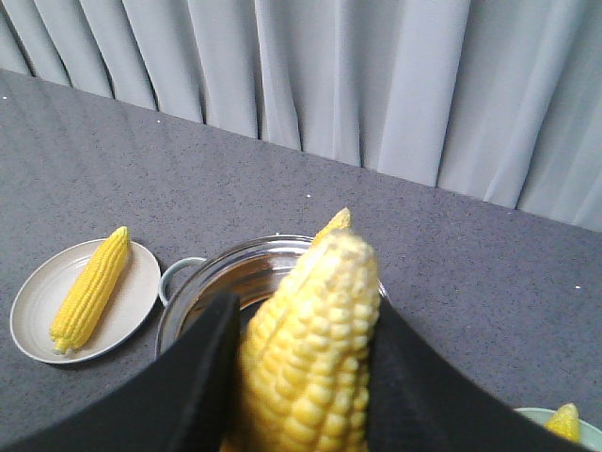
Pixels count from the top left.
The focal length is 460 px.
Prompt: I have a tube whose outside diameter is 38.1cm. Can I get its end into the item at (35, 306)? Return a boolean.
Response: false

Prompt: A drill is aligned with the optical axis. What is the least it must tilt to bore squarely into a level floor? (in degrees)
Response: about 43°

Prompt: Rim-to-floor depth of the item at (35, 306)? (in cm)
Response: about 1.7cm

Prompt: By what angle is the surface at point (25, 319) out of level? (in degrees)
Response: about 33°

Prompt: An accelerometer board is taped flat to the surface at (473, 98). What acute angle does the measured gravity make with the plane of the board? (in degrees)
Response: about 1°

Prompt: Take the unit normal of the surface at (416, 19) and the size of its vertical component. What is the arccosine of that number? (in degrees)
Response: about 88°

